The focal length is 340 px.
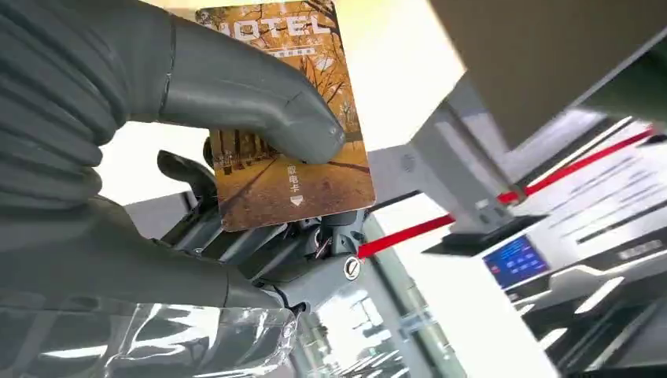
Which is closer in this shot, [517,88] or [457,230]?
[517,88]

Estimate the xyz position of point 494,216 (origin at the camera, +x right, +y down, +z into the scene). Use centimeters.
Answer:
(68.2, 10.4, 144.3)

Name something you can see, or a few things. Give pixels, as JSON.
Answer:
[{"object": "orange autumn-scene hotel key card", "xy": [330, 186]}]

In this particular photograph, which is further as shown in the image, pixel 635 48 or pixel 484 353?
pixel 484 353

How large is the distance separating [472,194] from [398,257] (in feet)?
6.655

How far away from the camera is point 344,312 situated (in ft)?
11.910

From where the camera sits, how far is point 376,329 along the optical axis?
11.763ft

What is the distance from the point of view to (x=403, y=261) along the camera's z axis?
3.384m

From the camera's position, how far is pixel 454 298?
130.36 inches

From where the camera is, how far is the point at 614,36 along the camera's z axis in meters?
0.195

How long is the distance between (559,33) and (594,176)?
21.469ft

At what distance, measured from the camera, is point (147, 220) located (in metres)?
1.809

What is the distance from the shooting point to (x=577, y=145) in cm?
552.4

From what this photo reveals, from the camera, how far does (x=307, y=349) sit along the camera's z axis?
129.85 inches

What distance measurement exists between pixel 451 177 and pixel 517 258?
4.784m

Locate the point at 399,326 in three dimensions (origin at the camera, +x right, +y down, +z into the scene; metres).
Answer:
(0.691, 1.430, 3.601)

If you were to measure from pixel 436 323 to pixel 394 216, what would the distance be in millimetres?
1126

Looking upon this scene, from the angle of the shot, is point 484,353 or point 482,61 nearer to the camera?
point 482,61
